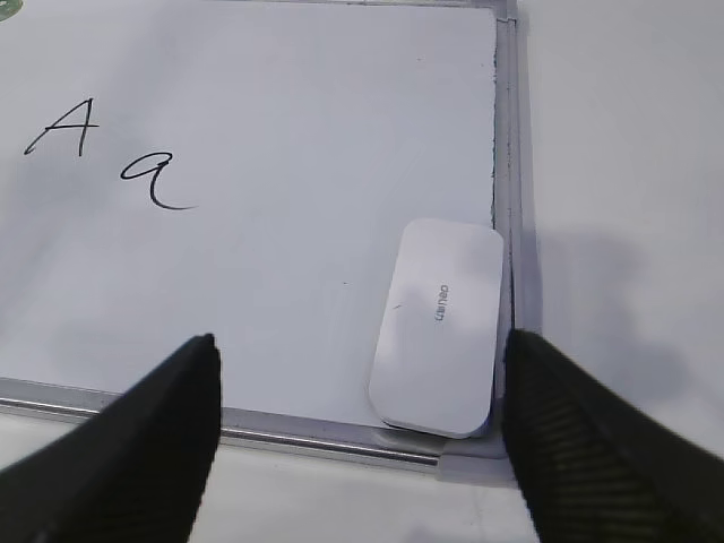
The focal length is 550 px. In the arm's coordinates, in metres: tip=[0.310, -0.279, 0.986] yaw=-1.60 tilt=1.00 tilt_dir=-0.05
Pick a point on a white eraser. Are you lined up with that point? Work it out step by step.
White eraser: at (431, 379)
Spot straight below the gripper: (342, 509)
Gap right in the picture: about 0.045 m
Gap up in the picture: about 0.055 m
Picture right, in the arm's axes = (cos(yaw), sin(yaw)) = (cos(-1.60), sin(-1.60)) = (-0.029, -1.000)
Picture up, in the arm's axes = (-sin(yaw), cos(yaw)) = (1.000, -0.029)
Move = gap right * picture right + gap up * picture up = 0.045 * (-0.029, -1.000) + 0.055 * (1.000, -0.029) = (0.054, -0.047) m
Goal = tip + move = (0.310, -0.279) + (0.054, -0.047) = (0.364, -0.326) m
Length of the move = sqrt(0.054^2 + (-0.047)^2) = 0.072 m
Lined up (within 0.02 m)? 0.072 >= 0.02, so no
